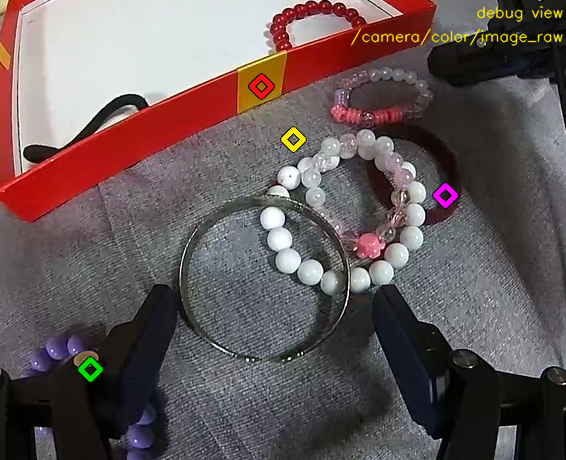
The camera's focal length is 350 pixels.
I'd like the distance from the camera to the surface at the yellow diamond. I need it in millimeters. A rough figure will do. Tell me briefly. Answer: About 158 millimeters.
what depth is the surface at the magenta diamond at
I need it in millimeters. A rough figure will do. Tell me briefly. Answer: Approximately 150 millimeters.
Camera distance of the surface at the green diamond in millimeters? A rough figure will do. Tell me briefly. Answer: Approximately 72 millimeters.
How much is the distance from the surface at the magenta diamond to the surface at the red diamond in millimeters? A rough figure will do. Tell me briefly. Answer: Estimated: 101 millimeters.
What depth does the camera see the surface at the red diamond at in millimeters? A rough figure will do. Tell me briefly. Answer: About 155 millimeters from the camera.
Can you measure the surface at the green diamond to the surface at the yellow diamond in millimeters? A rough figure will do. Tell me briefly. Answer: 127 millimeters
